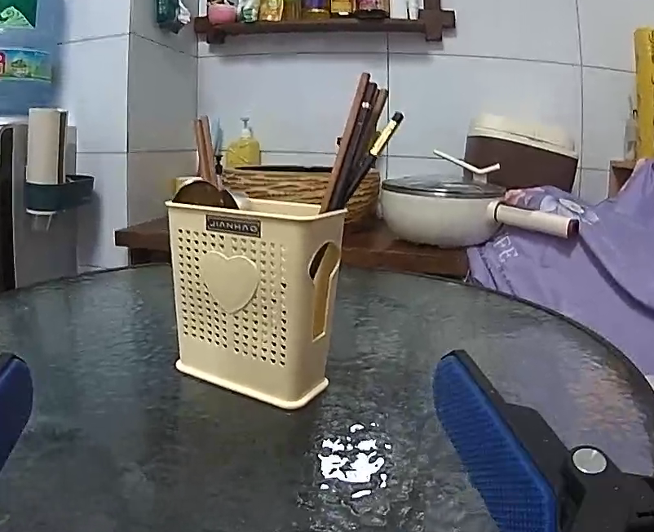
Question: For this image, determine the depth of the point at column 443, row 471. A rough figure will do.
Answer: 32 centimeters.

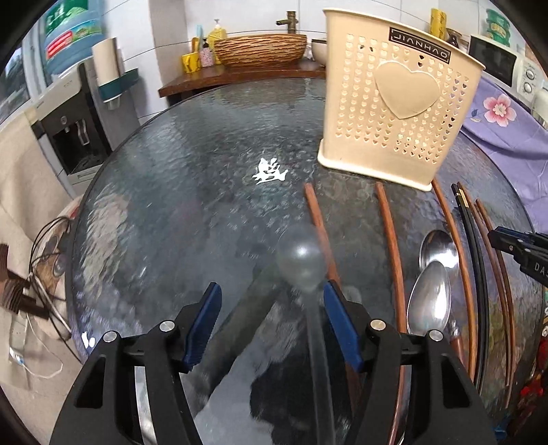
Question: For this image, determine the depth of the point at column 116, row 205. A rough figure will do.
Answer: 19 centimeters.

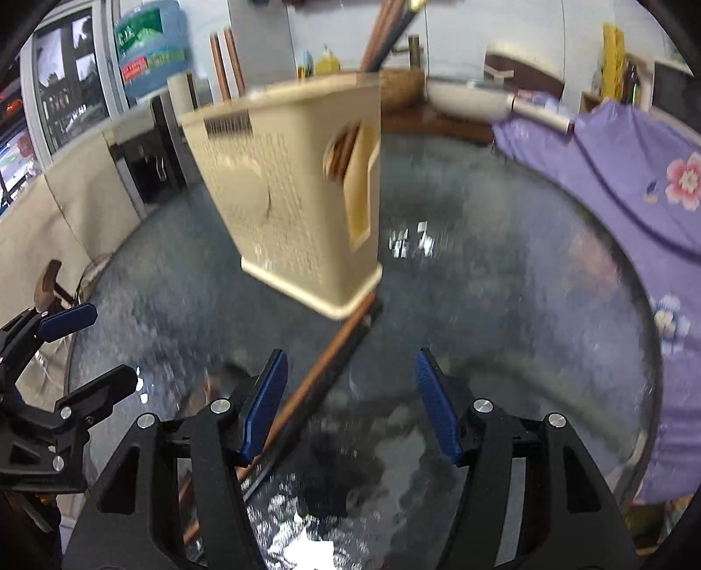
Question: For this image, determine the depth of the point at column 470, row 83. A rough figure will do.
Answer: 52 centimeters.

